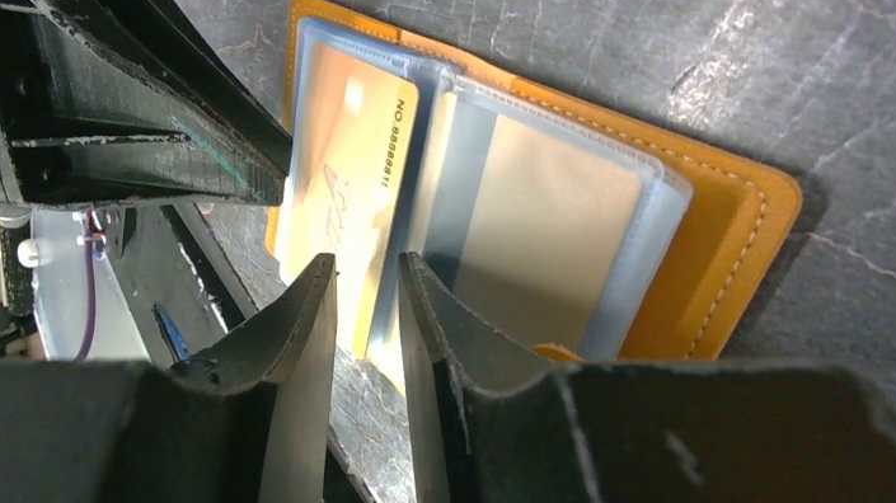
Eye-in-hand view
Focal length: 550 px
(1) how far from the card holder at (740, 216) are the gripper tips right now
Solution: About 0.087 meters.
